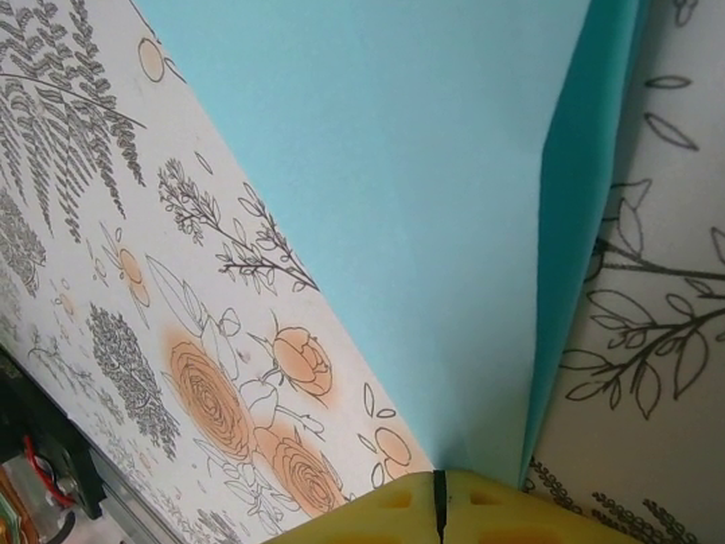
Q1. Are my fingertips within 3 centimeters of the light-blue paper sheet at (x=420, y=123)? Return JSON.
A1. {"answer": false}

